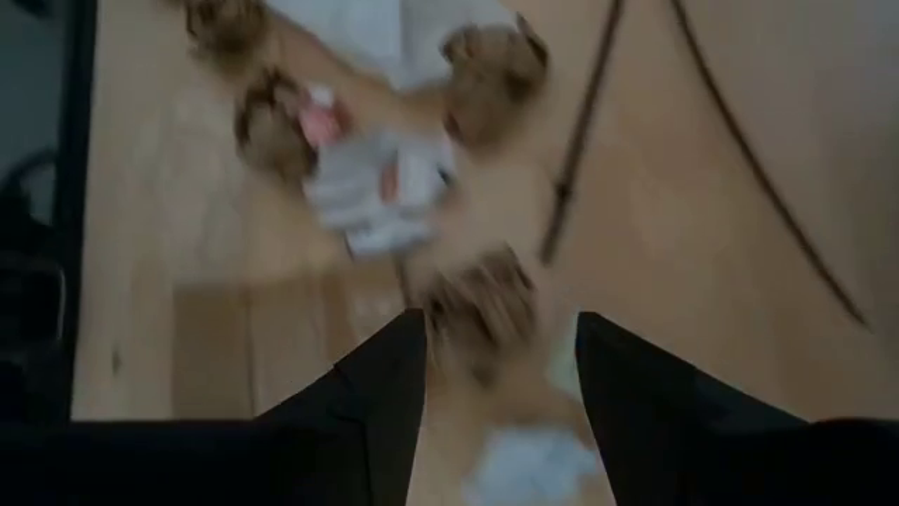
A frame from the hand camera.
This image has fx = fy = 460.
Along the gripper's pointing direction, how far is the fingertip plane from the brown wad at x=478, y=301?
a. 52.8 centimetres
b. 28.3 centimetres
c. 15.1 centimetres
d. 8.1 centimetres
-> d
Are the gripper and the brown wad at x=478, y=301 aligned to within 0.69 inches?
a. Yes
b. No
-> b
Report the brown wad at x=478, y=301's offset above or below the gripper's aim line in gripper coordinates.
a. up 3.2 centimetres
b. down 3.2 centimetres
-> b
